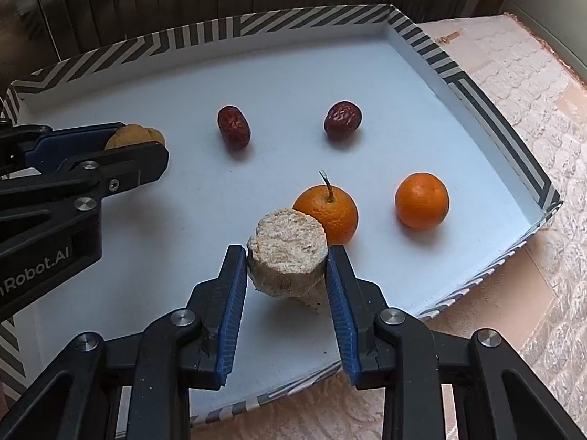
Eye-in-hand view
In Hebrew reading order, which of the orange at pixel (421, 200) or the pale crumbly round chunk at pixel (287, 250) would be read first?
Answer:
The orange
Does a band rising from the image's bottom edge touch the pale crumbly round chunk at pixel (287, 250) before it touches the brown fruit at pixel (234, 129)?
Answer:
Yes
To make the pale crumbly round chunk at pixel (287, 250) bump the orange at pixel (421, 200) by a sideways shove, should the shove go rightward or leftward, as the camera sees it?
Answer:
Rightward
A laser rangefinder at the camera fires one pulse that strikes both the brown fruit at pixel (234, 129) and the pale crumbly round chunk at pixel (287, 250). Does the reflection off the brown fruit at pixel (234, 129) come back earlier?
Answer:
No
